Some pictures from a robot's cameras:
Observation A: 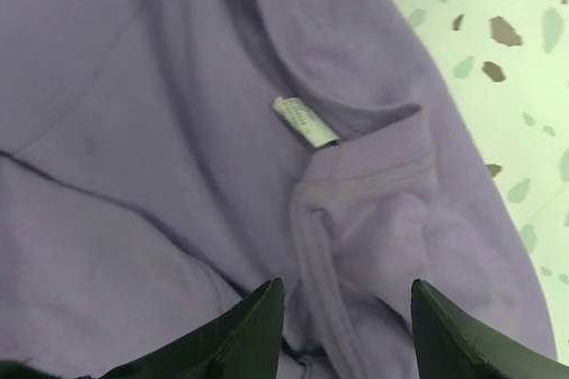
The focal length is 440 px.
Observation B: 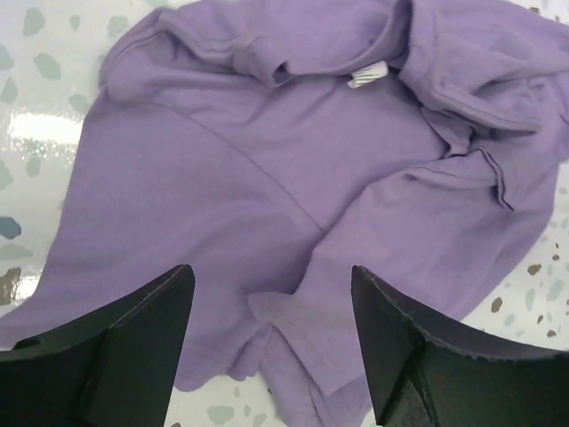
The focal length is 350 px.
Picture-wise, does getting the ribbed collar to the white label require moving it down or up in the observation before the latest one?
up
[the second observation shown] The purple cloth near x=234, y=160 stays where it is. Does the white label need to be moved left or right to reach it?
left
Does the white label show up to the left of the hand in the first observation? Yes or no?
yes
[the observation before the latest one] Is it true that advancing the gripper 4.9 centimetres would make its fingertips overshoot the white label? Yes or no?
no
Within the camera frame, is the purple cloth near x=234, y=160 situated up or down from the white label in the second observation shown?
down
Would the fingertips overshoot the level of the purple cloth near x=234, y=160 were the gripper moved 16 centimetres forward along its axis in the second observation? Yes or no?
yes
